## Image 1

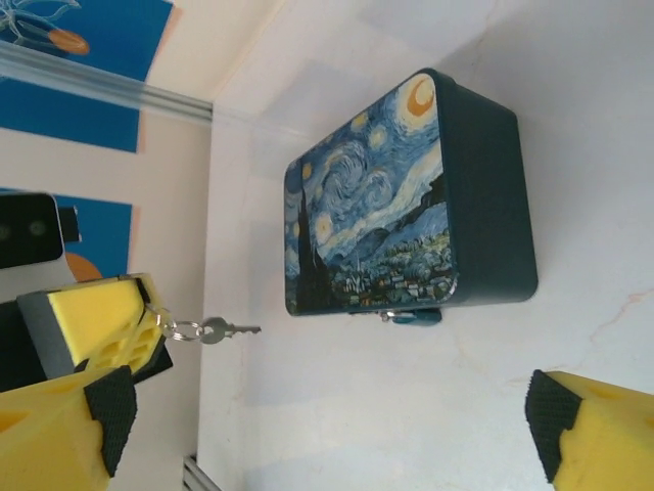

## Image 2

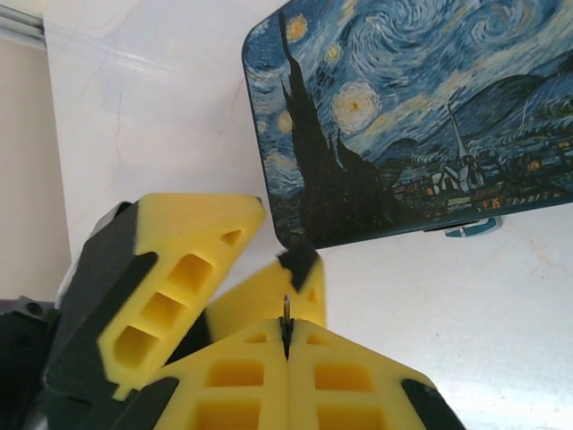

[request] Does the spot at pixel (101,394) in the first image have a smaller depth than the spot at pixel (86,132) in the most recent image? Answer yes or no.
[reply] Yes.
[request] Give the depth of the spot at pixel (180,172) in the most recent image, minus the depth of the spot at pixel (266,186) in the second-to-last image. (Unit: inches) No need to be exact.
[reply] -8 inches.
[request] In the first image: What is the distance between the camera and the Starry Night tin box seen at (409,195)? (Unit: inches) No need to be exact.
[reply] 9 inches.
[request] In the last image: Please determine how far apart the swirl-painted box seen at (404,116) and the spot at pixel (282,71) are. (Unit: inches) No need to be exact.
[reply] 3 inches.
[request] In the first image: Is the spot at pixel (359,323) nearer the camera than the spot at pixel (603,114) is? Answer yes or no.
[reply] No.
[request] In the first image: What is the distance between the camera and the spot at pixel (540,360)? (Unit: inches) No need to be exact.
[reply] 9 inches.
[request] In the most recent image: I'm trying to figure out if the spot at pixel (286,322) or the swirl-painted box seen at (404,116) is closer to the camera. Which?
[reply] The spot at pixel (286,322).
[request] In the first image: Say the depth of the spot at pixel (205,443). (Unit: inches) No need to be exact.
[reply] 27 inches.
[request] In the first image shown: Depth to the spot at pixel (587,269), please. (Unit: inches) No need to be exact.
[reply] 8 inches.
